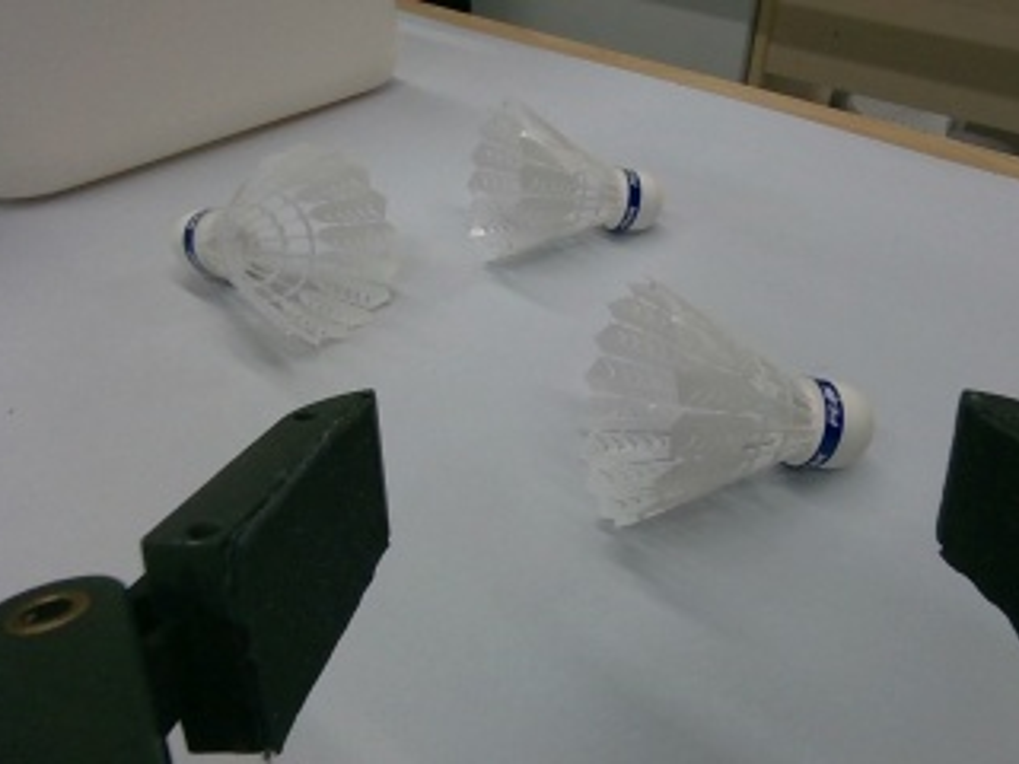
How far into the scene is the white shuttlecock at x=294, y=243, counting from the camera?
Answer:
roughly 24.1 centimetres
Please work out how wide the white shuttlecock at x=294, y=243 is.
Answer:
roughly 6.0 centimetres
